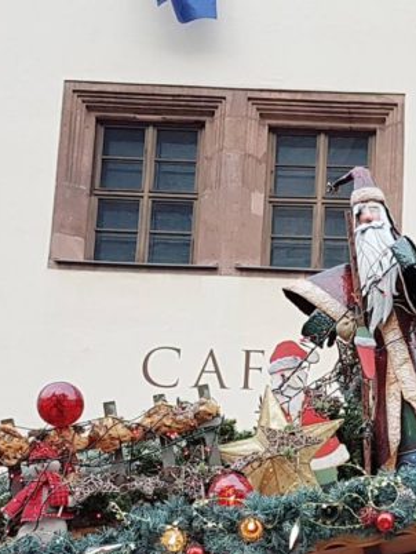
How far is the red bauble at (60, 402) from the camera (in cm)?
977.3
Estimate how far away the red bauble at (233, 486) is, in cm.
928.9
